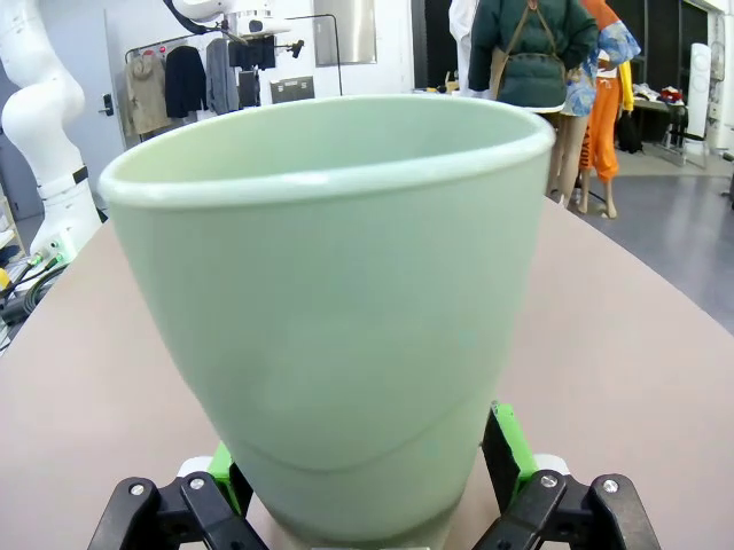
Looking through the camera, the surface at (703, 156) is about 4.0 m away.
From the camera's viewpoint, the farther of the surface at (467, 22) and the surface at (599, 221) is the surface at (599, 221).
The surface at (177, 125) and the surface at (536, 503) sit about 4.2 m from each other.
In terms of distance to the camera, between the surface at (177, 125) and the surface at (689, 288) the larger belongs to the surface at (177, 125).
